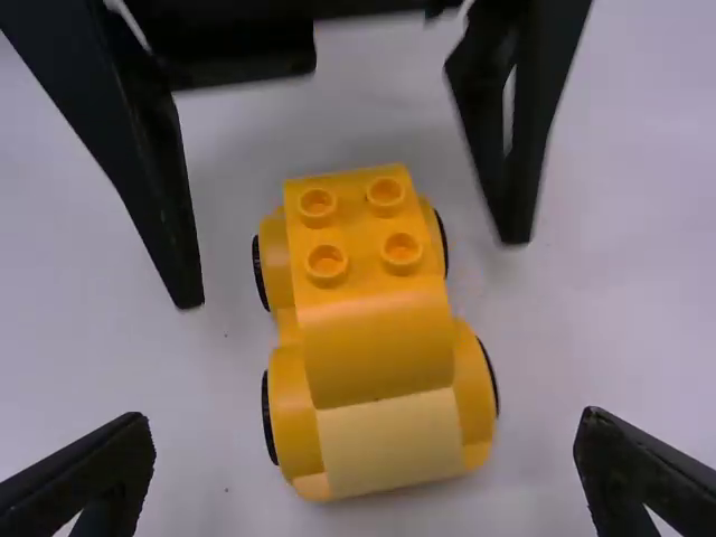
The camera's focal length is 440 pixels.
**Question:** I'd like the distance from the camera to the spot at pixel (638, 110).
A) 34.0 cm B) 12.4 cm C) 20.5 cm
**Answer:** C

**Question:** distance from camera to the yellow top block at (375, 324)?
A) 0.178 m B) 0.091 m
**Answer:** B

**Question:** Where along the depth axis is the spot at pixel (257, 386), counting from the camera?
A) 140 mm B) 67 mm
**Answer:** A

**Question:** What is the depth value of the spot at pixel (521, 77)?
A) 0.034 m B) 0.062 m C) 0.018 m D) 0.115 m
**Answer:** D

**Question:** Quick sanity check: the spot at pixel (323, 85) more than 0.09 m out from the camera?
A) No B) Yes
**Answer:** B

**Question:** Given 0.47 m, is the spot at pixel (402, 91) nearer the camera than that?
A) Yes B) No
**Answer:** A

